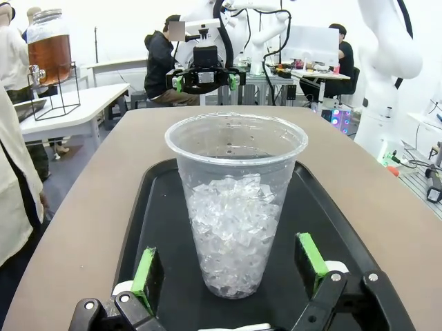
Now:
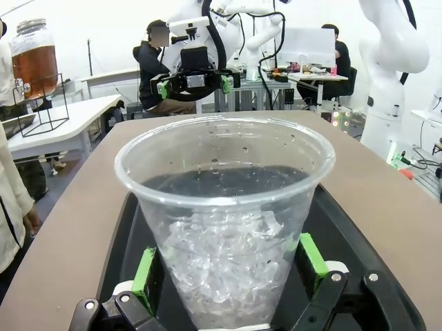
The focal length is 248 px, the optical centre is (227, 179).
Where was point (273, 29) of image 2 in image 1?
[279, 26]
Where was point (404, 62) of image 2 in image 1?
[398, 68]
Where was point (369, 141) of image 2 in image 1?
[362, 139]
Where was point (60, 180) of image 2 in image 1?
[62, 165]
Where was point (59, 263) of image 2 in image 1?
[83, 230]
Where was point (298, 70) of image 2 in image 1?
[302, 67]
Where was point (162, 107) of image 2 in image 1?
[166, 97]
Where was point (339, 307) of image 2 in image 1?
on the gripper
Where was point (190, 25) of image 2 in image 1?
[202, 26]
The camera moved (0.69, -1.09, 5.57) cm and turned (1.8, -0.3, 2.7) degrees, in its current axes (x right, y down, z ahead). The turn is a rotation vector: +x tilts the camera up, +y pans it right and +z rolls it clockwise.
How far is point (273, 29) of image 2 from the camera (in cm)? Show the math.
Match in image 1: (279, 26)
Lens distortion: too large to triangulate
Depth: about 190.9 cm
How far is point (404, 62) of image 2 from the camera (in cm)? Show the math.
Match in image 1: (398, 68)
Lens distortion: too large to triangulate
Depth: about 45.0 cm
